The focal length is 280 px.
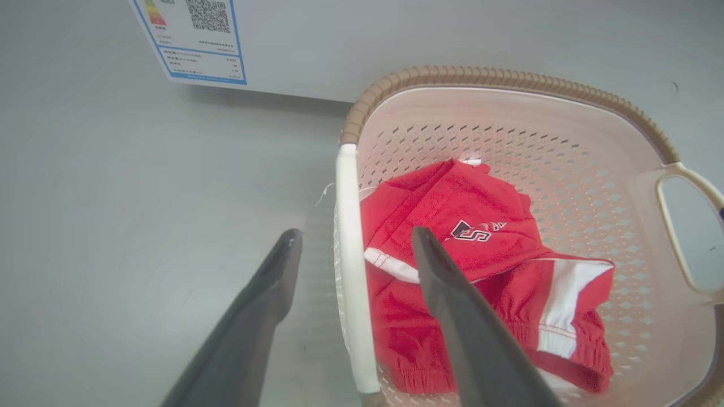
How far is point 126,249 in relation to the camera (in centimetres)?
24.4

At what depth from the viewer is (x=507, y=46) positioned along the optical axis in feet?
0.750

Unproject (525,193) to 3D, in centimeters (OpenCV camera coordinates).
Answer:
(19.2, -2.8, 32.8)

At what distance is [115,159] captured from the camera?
26.1 centimetres

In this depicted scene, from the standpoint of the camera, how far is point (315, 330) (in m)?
0.266

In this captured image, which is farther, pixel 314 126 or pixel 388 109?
pixel 314 126

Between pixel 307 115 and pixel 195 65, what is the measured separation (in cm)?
11.9

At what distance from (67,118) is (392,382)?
0.389 meters

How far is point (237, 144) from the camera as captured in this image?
29.5 cm

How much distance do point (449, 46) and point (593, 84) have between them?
0.174 meters

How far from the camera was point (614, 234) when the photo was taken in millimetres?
260

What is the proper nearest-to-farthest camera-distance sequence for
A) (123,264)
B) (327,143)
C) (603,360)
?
(603,360) < (123,264) < (327,143)

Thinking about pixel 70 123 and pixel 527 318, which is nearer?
pixel 527 318

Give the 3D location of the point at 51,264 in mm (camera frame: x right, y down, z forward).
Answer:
(-269, 40, 226)

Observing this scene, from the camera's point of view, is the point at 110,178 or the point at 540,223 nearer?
the point at 110,178

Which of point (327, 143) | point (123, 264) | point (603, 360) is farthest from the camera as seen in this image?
point (327, 143)

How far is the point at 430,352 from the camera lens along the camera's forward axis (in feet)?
0.712

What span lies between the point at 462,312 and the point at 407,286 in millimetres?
169

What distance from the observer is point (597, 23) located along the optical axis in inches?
8.17

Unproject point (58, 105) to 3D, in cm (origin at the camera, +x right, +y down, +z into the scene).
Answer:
(-30.4, -11.2, 25.9)

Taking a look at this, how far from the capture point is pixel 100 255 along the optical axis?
237 millimetres

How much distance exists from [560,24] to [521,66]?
4.6 cm

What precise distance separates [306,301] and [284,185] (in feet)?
0.398
